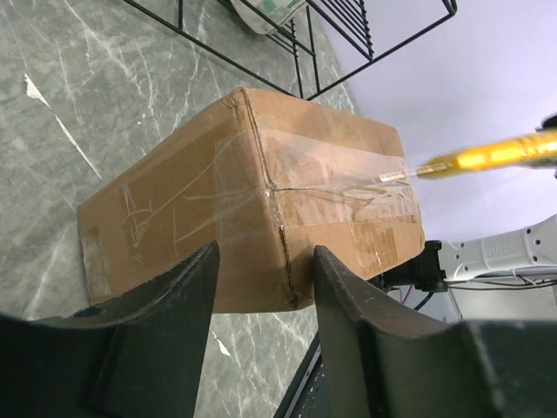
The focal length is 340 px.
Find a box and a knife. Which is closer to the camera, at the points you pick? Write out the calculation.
Box: pixel (218, 226), depth: about 15.8 cm
Knife: pixel (487, 157), depth: about 11.1 cm
Compare the depths: 11.1 < 15.8
Closer: knife
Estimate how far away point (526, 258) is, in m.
0.448
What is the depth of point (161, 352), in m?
0.081
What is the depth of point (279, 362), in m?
0.429
